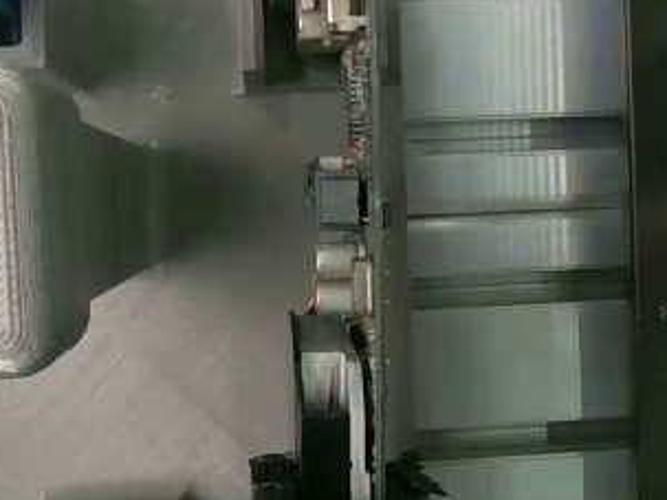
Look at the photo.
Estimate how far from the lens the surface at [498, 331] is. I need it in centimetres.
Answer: Approx. 23.0 cm
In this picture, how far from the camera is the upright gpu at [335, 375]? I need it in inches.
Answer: Approx. 5.6 in
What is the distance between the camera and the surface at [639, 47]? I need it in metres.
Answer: Approx. 0.209 m
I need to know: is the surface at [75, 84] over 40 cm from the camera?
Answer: No
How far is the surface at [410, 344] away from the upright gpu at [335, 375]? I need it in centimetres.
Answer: Approx. 8.6 cm
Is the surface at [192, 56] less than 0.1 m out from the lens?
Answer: No
